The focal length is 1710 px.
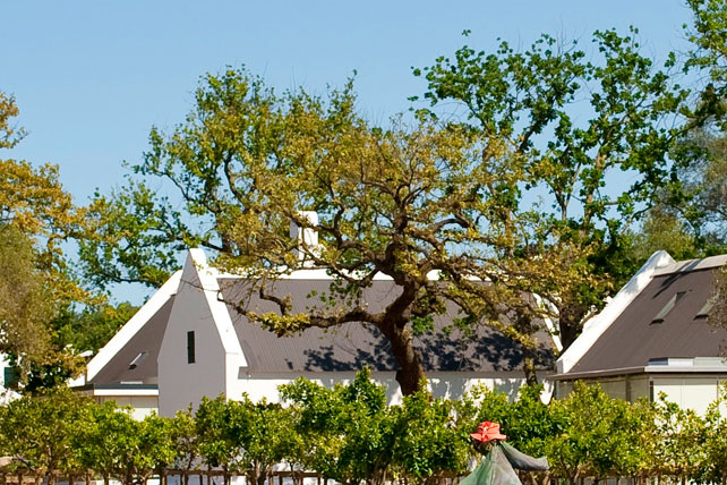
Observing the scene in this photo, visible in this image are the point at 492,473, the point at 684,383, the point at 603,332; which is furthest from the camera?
the point at 603,332

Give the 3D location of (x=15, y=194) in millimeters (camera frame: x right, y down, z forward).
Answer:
(-12328, -1754, 62432)

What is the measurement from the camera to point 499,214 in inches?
1731

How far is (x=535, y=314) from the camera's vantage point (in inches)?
1821

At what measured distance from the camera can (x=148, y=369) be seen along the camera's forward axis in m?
58.6

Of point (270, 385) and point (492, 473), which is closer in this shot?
point (492, 473)

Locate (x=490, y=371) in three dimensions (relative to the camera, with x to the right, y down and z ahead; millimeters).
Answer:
(3721, 3748, 50118)

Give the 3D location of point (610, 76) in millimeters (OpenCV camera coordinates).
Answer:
(7331, -4915, 50283)

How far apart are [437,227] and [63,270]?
22492 millimetres

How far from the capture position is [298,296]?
2026 inches

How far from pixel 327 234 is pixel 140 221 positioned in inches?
557

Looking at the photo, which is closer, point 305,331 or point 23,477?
point 23,477

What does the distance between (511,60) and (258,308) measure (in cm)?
1037

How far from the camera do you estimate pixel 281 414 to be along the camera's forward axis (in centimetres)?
3340

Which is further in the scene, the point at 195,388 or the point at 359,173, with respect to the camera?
the point at 195,388

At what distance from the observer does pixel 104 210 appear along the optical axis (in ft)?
196

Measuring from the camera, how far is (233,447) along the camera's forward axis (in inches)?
1350

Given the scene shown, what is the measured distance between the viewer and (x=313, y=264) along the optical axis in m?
43.5

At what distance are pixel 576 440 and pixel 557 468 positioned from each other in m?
0.86

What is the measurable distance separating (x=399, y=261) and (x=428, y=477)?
13487 millimetres

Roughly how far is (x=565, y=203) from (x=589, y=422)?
2234 cm

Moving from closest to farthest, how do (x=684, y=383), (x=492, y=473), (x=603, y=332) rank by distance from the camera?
(x=492, y=473)
(x=684, y=383)
(x=603, y=332)

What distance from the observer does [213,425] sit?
3450cm
